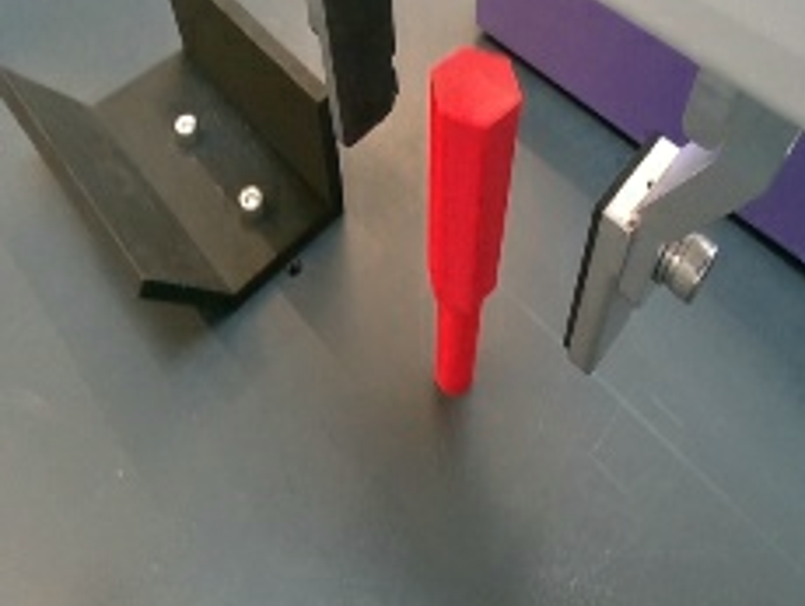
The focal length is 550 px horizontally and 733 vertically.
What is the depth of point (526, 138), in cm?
26.7
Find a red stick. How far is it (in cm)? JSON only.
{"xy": [474, 96], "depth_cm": 12.6}
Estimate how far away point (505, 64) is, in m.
0.132
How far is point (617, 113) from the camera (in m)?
0.263
